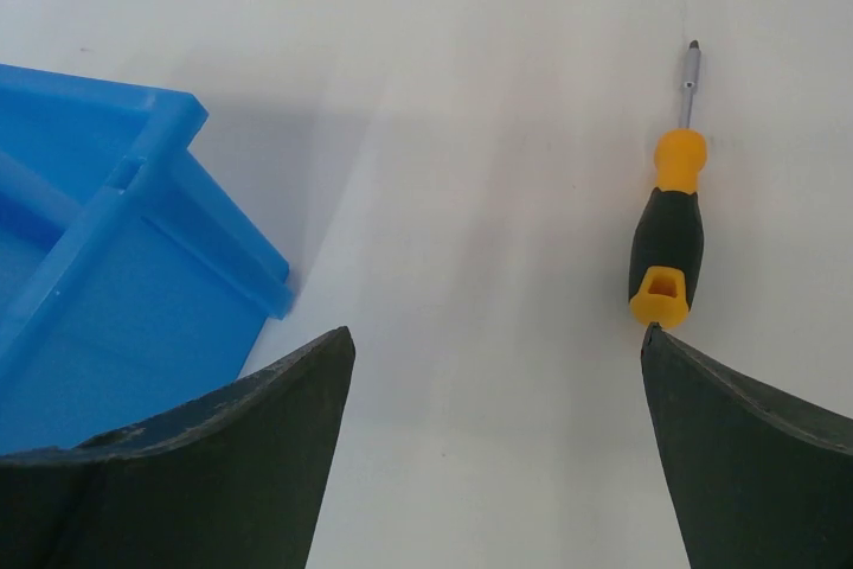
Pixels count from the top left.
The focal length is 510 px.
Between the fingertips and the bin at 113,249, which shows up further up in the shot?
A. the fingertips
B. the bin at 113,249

B

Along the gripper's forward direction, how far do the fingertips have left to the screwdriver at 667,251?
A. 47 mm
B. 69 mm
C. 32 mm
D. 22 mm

B

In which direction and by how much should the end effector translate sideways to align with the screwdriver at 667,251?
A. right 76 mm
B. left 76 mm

A

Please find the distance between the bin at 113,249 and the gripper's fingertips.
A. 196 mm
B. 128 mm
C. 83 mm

B

